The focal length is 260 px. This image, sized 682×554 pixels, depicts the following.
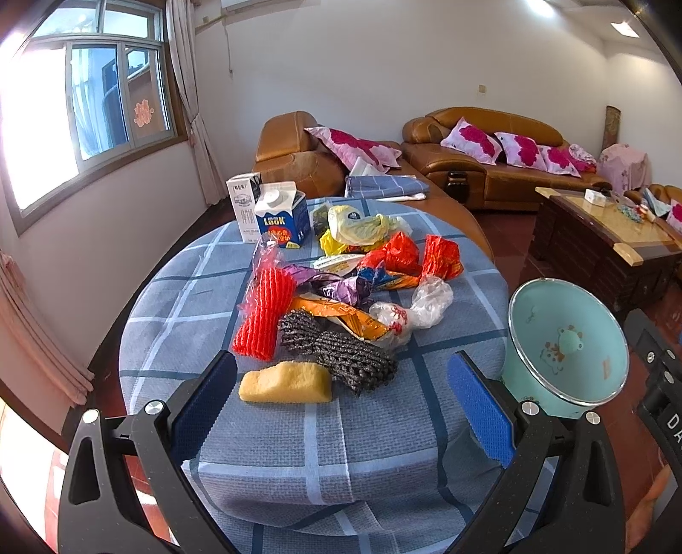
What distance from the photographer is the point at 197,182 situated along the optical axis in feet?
6.880

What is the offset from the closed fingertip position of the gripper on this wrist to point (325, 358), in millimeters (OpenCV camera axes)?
(-14, 31, 85)

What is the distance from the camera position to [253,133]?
7.258ft

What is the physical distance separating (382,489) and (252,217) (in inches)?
17.61

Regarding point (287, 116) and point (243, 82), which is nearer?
point (287, 116)

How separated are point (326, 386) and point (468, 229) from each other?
912 millimetres

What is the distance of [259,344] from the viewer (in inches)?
9.85

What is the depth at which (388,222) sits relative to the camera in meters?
0.385

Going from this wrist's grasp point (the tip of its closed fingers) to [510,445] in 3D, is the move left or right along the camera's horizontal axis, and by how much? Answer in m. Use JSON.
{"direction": "right", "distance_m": 0.050}

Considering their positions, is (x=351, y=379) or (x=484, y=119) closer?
(x=351, y=379)

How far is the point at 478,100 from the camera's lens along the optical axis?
202.0 cm

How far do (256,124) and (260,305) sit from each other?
2558mm

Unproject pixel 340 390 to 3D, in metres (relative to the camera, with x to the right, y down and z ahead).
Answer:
(-0.001, 0.099, 0.221)

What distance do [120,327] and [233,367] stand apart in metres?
1.642

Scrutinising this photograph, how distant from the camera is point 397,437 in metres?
0.177

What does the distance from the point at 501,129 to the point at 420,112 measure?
32.59 inches

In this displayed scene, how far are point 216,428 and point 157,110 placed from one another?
2.537m

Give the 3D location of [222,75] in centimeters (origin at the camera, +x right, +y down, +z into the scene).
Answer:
(-116.5, -201.7, 179.7)

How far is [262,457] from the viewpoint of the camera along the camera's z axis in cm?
17.0

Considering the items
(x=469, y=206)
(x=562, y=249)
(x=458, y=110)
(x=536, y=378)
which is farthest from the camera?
(x=458, y=110)

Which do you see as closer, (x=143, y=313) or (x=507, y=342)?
(x=507, y=342)

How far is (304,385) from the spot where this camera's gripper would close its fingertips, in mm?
98

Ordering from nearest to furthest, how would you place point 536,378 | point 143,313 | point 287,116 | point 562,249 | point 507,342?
point 536,378 < point 507,342 < point 143,313 < point 562,249 < point 287,116

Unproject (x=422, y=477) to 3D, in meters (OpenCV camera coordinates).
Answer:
(0.063, 0.152, 0.154)

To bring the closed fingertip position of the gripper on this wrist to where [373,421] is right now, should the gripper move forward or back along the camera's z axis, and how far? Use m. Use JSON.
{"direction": "forward", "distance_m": 0.061}

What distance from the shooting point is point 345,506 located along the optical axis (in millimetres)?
149

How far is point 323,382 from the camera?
0.700 ft
